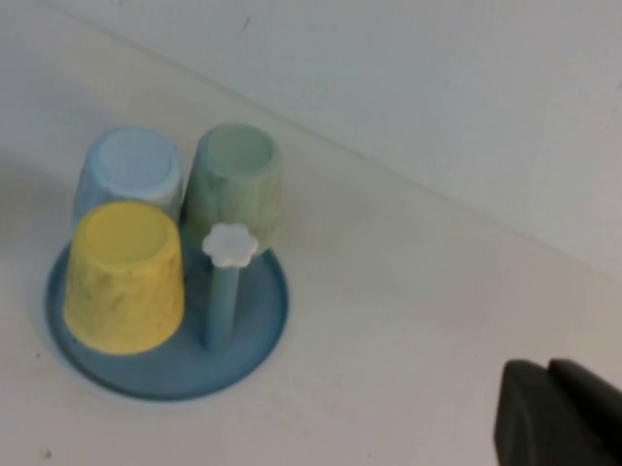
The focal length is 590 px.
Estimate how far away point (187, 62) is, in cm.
63.7
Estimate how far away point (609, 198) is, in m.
0.526
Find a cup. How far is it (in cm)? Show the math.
Position in the image: (123, 296)
Edges: (68, 271), (182, 285)
Span in the image = sqrt((182 - 68)^2 + (285 - 271)^2) = 115 px
True span ≈ 6.7 cm
Depth = focal length * true span / span in the image = 590 * 6.7 / 115 = 34.4 cm
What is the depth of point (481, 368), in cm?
49.7
